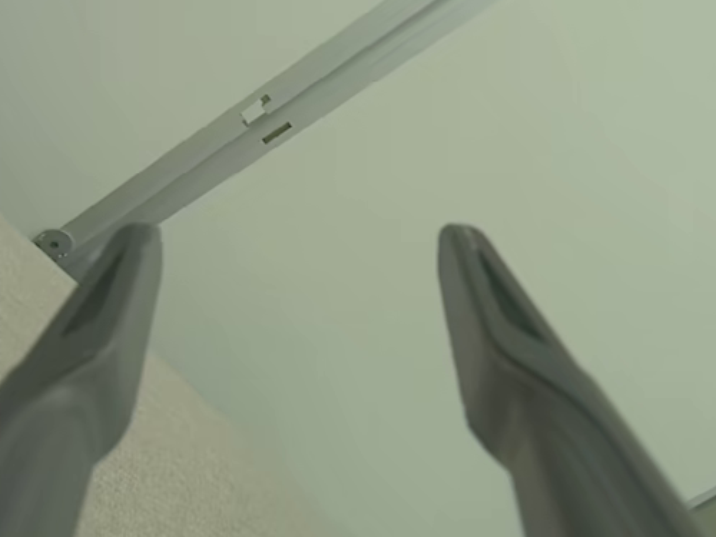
- farther from lens, the spot at [468, 308] or the spot at [415, 2]: the spot at [415, 2]
- farther from lens, the spot at [473, 476] or the spot at [261, 165]: the spot at [473, 476]
- the spot at [503, 159] depth: 81.2 cm
- the spot at [552, 145] observed depth: 81.7 cm
